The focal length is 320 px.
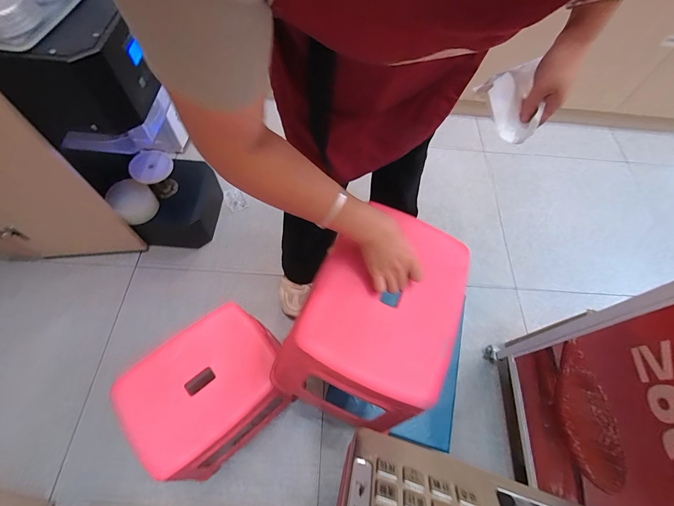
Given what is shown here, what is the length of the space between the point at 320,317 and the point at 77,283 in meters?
0.938

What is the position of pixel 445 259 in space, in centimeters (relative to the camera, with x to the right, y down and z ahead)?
(17.7, 1.0, 51.6)

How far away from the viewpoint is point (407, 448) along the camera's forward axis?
2.534 feet

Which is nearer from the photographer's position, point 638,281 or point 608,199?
point 638,281

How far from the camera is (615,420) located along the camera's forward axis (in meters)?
0.498

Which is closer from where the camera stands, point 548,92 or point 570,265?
point 548,92

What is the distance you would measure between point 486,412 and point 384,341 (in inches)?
24.70

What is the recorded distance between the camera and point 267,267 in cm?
100.6

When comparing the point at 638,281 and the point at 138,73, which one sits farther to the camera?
the point at 638,281

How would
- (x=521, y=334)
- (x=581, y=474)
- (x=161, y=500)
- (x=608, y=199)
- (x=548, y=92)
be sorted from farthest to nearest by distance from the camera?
(x=608, y=199)
(x=521, y=334)
(x=161, y=500)
(x=581, y=474)
(x=548, y=92)

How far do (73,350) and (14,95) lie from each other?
66.1 cm

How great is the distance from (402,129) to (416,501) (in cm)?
52.5

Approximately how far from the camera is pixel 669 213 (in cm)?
132.6

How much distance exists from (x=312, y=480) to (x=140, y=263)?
0.792 m

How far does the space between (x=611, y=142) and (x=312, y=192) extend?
1814 millimetres

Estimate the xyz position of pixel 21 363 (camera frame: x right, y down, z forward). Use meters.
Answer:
(-0.867, 0.304, 0.871)

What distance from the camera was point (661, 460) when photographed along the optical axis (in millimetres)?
427

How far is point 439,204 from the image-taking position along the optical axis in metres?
1.209

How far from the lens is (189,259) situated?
1018 millimetres

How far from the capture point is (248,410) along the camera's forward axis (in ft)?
1.980

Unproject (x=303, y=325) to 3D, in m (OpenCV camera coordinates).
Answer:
(-0.045, 0.097, 0.424)

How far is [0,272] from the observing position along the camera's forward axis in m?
0.966

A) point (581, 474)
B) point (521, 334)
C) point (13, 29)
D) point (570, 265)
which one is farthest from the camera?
point (570, 265)
